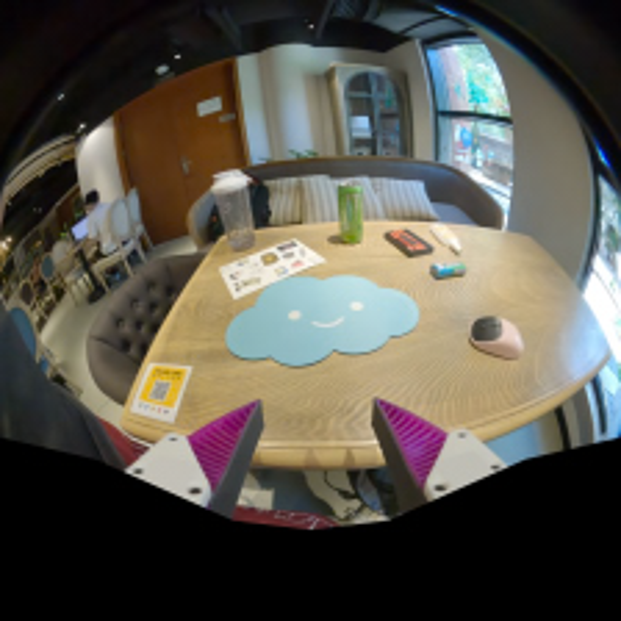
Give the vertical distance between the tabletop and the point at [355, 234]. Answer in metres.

It's 0.025 m up.

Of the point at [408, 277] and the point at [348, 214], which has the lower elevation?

The point at [408, 277] is lower.

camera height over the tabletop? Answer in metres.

The camera is at 0.275 m.

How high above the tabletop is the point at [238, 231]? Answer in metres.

Its height is 0.056 m.

